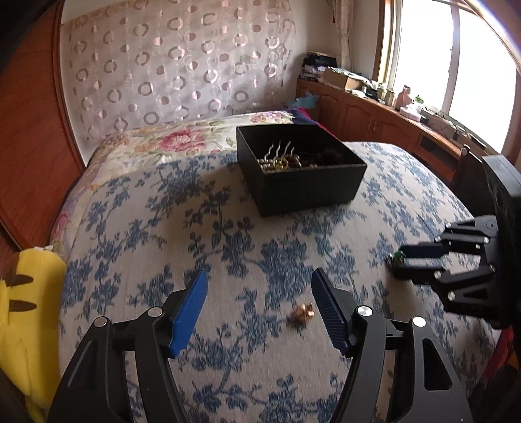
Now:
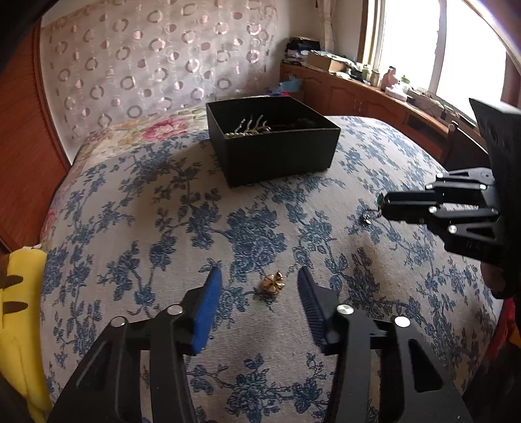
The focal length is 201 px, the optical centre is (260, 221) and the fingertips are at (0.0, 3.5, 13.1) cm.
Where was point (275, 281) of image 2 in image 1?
[306, 311]
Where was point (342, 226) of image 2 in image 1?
[364, 260]
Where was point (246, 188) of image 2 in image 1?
[277, 218]
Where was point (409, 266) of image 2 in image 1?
[420, 296]
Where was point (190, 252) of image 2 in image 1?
[226, 280]
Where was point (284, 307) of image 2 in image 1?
[313, 334]
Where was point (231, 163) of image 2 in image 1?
[265, 196]
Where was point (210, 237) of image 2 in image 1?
[245, 267]
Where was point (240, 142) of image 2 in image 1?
[277, 177]
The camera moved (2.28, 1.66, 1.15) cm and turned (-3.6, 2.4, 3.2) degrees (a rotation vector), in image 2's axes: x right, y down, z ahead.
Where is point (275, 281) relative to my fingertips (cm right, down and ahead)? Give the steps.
In image 1: (306, 311)
Lens distortion: too large to triangulate
Depth ~ 13.3 cm
Right of the camera = (x - centre x) * depth / focal length = (275 - 260) * 13.3 / 201 = 1.0 cm
Down from the camera = (y - centre y) * depth / focal length = (281 - 221) * 13.3 / 201 = 4.0 cm
From the fingertips = (right, down, depth) - fingertips = (1.0, 4.0, 13.3) - (0.0, 3.5, 13.1) = (1.0, 0.5, 0.2) cm
Would the fingertips close on that exact spot? yes
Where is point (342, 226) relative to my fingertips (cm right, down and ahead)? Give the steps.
In image 1: (364, 260)
Lens distortion: too large to triangulate
Depth ~ 17.4 cm
Right of the camera ~ 7.6 cm
Down from the camera ~ 0.5 cm
From the fingertips = (right, down, depth) - fingertips = (7.6, 0.5, 17.4) - (0.0, 3.5, 13.1) = (7.6, -3.0, 4.3) cm
Would the fingertips close on that exact spot? no
